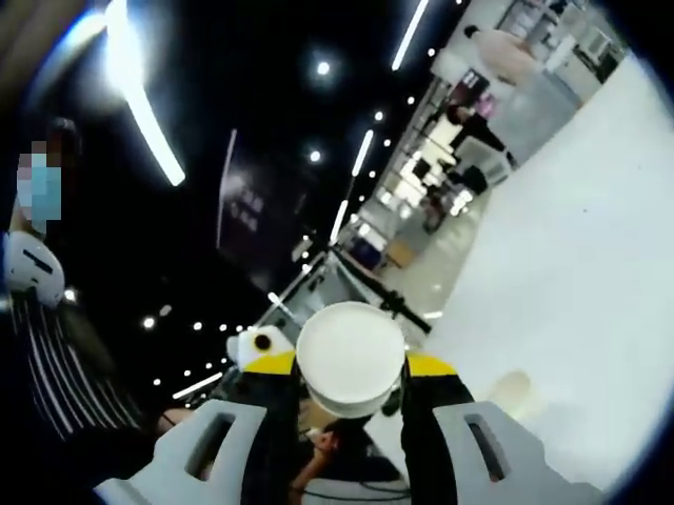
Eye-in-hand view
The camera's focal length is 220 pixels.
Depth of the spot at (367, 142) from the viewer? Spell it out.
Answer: four hundred thirty-eight centimetres
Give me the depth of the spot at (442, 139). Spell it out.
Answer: four hundred seventy centimetres
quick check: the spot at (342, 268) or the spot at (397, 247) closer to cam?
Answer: the spot at (342, 268)
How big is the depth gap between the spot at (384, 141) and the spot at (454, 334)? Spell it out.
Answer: four hundred seventy-one centimetres
